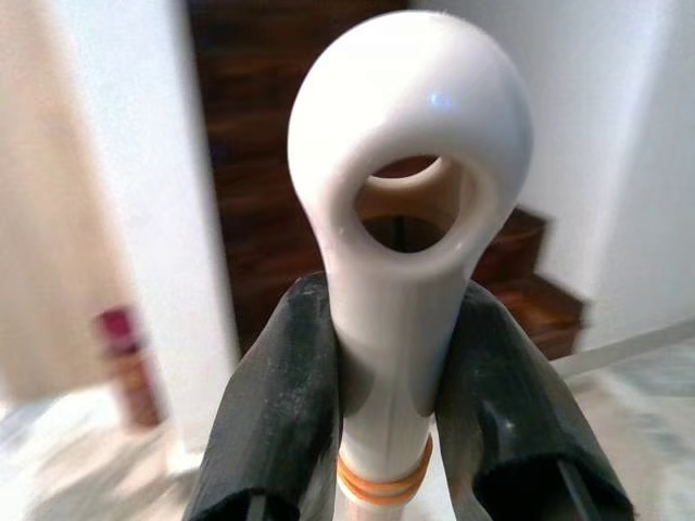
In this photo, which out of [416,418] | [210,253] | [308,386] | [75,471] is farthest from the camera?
[75,471]

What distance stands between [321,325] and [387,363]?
1.2 centimetres

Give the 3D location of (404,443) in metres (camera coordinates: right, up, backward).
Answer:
(0.010, -0.039, -0.092)

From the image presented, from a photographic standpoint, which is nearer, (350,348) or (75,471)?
(350,348)

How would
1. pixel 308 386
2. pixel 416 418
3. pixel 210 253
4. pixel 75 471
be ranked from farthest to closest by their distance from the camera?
1. pixel 75 471
2. pixel 210 253
3. pixel 416 418
4. pixel 308 386

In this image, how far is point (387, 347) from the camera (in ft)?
0.223

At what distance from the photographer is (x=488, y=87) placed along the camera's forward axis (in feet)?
0.238

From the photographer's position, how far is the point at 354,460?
3.73 inches

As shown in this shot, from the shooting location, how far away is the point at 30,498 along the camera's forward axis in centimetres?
90.9

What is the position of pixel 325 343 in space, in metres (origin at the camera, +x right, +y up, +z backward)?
(-0.005, -0.013, -0.067)

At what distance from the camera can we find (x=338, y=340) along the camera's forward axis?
72 millimetres

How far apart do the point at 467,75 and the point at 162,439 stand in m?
1.165

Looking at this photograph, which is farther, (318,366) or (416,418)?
(416,418)

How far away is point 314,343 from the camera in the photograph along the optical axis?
66 millimetres

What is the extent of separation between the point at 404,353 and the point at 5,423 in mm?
1410

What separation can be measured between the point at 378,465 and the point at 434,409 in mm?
21

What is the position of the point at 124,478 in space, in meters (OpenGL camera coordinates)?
(-0.497, -0.474, -0.941)

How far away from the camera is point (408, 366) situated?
7.1 cm

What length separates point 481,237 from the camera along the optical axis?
0.063 metres

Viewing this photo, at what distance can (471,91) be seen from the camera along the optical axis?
0.235ft

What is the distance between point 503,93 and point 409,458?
3.01 inches

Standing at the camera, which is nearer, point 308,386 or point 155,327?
point 308,386

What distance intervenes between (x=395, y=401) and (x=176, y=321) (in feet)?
2.615
